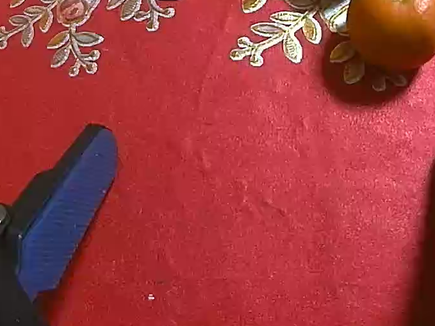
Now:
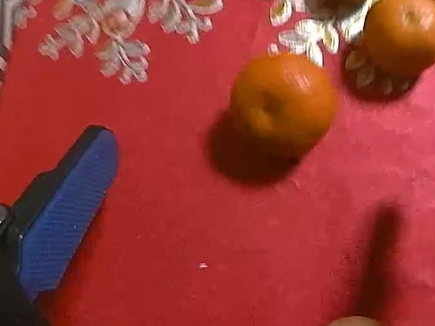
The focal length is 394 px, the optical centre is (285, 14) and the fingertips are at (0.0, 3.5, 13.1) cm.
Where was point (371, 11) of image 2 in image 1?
out of view
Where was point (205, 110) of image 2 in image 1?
[161, 106]
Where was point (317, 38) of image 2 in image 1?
[296, 28]
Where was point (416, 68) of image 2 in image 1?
[413, 60]
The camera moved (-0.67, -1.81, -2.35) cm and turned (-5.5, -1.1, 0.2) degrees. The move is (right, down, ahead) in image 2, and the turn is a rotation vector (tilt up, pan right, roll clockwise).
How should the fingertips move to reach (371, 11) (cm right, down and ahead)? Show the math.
Match in image 1: out of view, so can't triangulate
Depth ≈ 14.3 cm
Right of the camera = (x - centre x) · depth / focal length = (371 - 285) · 14.3 / 394 = 3.1 cm
Down from the camera = (y - centre y) · depth / focal length = (11 - 14) · 14.3 / 394 = -0.1 cm
From the fingertips = (right, down, depth) - fingertips = (3.1, -0.1, 14.3) - (0.0, 3.5, 13.1) = (3.1, -3.6, 1.2) cm
Would the fingertips close on that exact spot? no
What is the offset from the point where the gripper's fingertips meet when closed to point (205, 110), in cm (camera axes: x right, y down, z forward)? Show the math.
Match in image 1: (161, 106)
Lens distortion: small
Without the rotation = (161, 106) rotated by (5.5, 1.1, -0.2) degrees = (172, 67)
Shift in y = 67 - 110 = -43 px
Pixels from centre = 67 - 14 = 53 px
Depth = (focal length · move down - pixels from centre · move ahead) / shift = (394 · (-1.81) - 53 · (-2.35)) / (-43) = (-713.14 - (-124.55)) / (-43) = -588.59 / (-43) = 13.7 cm
Right of the camera = (x - centre x) · depth / focal length = (205 - 285) · 13.7 / 394 = -2.8 cm
Down from the camera = (y - centre y) · depth / focal length = (110 - 14) · 13.7 / 394 = 3.3 cm
From the fingertips = (right, down, depth) - fingertips = (-2.8, 3.3, 13.7) - (0.0, 3.5, 13.1) = (-2.8, -0.2, 0.6) cm
Would the fingertips close on that exact spot? maybe
